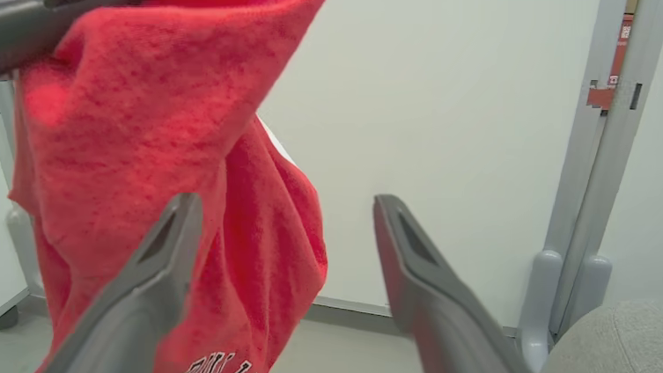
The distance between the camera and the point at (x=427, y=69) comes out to 0.643m.
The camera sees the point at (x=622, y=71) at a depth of 0.610m.
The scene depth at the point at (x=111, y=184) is 0.129m.
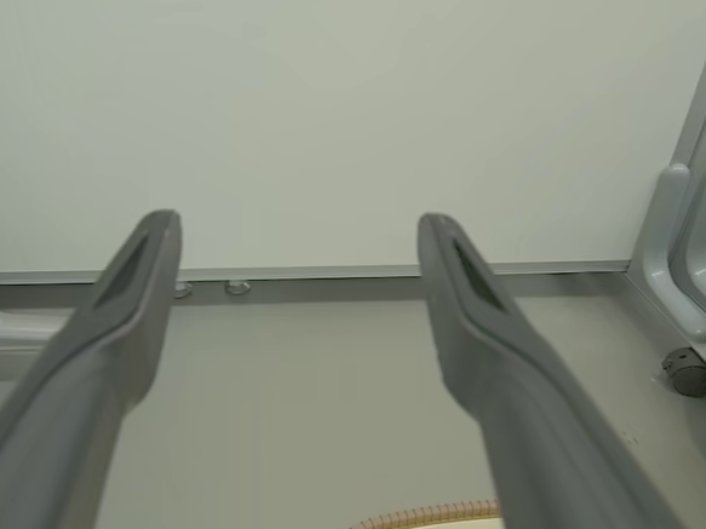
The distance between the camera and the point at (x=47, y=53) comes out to 0.607m.
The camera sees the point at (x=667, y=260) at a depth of 0.905m.
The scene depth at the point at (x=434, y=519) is 0.475m.
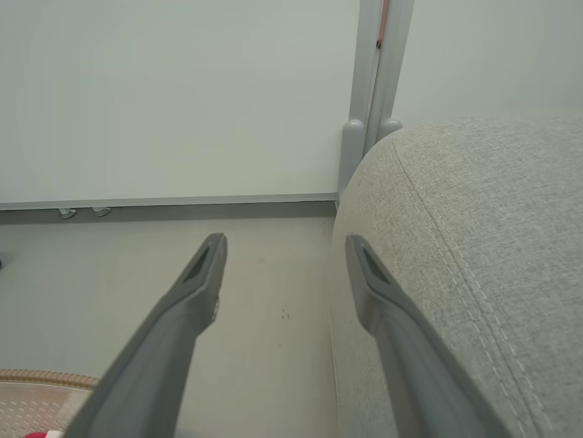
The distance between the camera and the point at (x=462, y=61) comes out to 0.492m.
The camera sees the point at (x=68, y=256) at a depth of 0.606m.
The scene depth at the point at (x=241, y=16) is 0.438m.
